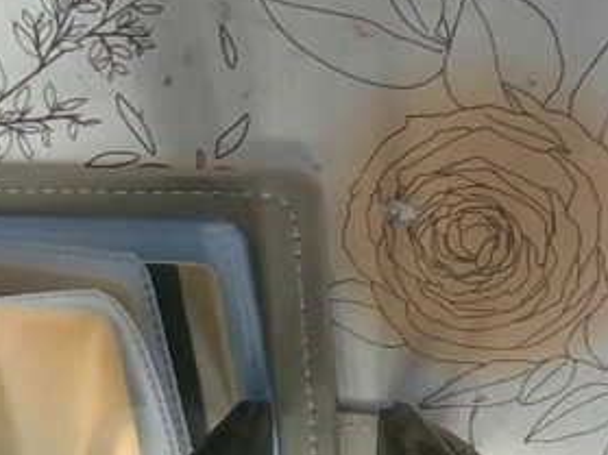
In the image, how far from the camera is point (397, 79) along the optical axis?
5.04 inches

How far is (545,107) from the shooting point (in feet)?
0.409

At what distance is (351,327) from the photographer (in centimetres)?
14.6

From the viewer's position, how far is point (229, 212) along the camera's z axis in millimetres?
142

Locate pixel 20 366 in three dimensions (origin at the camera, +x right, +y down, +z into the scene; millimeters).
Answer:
(-45, 22, 148)

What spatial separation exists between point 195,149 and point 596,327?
64 mm

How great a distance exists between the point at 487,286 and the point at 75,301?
0.061 m

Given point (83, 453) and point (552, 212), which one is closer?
point (552, 212)

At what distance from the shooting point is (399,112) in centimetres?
13.0

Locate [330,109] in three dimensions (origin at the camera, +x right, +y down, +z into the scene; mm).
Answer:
(4, -16, 132)

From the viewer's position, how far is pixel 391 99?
129 millimetres

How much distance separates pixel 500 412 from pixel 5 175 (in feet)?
0.282

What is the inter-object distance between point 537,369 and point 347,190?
40mm

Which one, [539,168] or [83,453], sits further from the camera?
[83,453]

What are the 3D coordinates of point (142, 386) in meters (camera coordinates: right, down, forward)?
(-0.025, 0.025, 0.148)

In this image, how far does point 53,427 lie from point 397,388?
5.6 cm

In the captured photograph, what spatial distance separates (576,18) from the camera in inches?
4.69

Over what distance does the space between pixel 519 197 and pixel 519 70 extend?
0.018 metres

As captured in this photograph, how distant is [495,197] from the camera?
0.131 meters

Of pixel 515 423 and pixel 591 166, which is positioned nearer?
pixel 591 166

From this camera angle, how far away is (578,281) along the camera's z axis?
0.134 m
